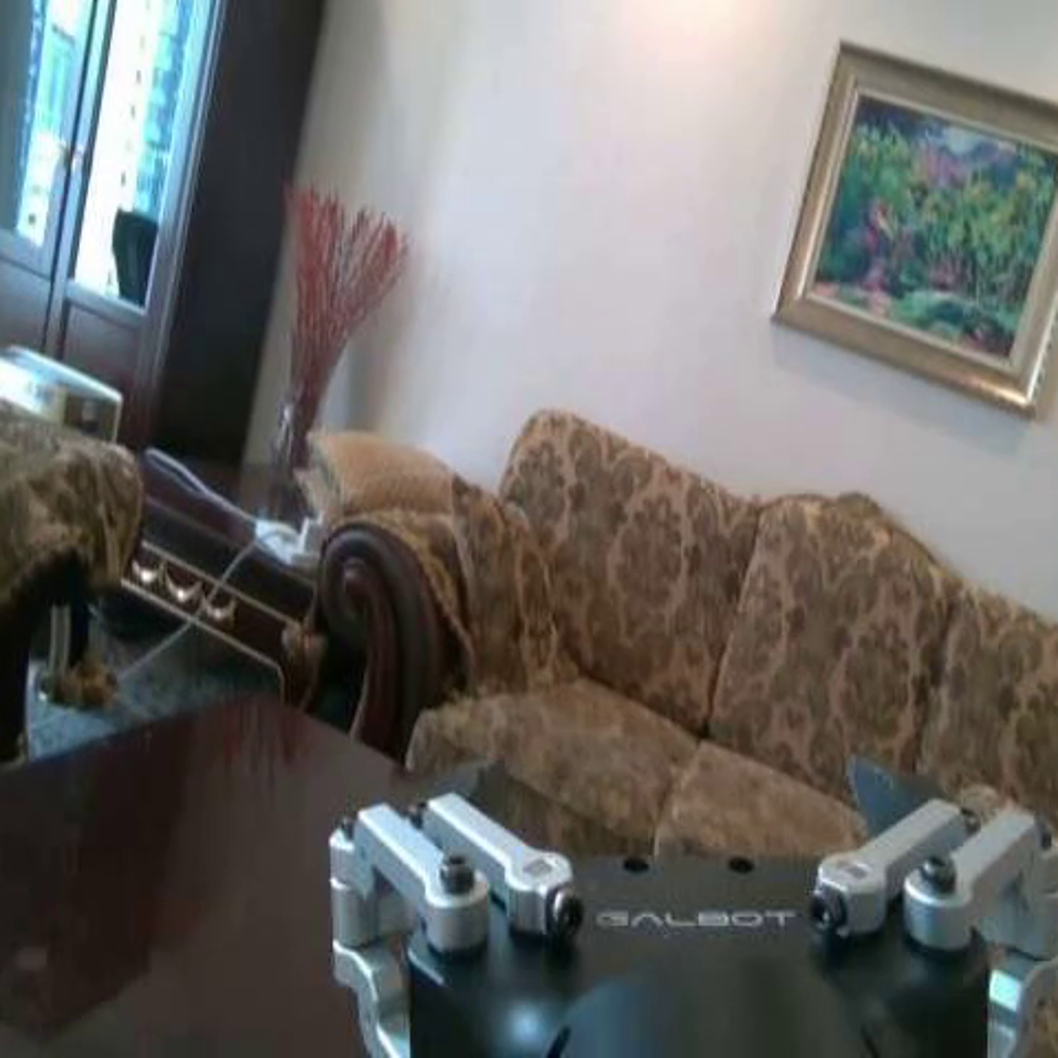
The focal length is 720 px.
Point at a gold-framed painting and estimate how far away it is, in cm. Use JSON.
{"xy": [953, 186], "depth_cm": 212.5}
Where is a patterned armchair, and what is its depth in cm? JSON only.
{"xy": [675, 651], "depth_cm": 199.6}
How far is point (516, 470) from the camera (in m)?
2.129
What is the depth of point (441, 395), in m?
2.544
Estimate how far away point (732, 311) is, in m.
2.314
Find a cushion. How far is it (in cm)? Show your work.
Pixel: (840, 618)
Edge pixels: (736, 621), (936, 666)
Span in the image = √((936 - 736)² + (666 - 621)²) = 205 px
Real span ≈ 53.6 cm
Depth = focal length × real span / span in the image = 720 × 53.6 / 205 = 188.3 cm
